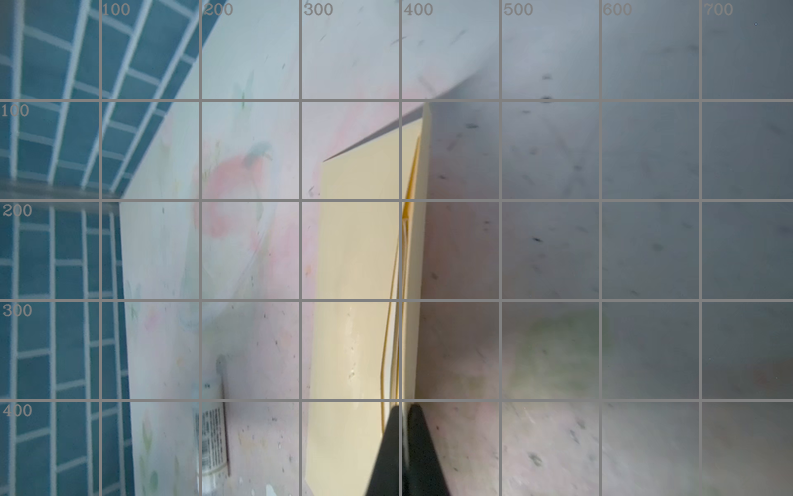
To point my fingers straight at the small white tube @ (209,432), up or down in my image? down
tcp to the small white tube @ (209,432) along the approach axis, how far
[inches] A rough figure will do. 4 inches
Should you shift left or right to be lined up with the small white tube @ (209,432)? left
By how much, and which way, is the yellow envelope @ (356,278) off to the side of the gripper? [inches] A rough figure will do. left: 1 inch
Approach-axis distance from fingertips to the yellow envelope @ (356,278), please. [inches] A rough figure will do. 3 inches
